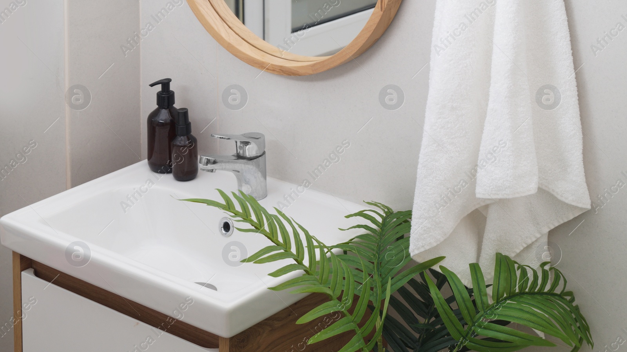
Q1. What is the true length of the faucet handle, not its size in pixels?
[a] 0.2 ft
[b] 0.4 ft
A1. [b]

Q2. length the chrome faucet please
[a] 1.0 ft
[b] 2.1 ft
[c] 0.5 ft
A2. [c]

Q3. The length of the brown soap dispenser bottle at (x=162, y=129) is what?
[a] 0.6 ft
[b] 0.2 ft
[c] 1.1 ft
[d] 0.4 ft
A3. [a]

Q4. How far is the brown soap dispenser bottle at (x=162, y=129) from where the picture was taken?
[a] 2.1 ft
[b] 10.0 ft
[c] 5.9 ft
[d] 3.5 ft
A4. [c]

Q5. From this vantage point, how far off is the chrome faucet?
[a] 1.6 ft
[b] 5.6 ft
[c] 2.5 ft
[d] 3.7 ft
A5. [b]

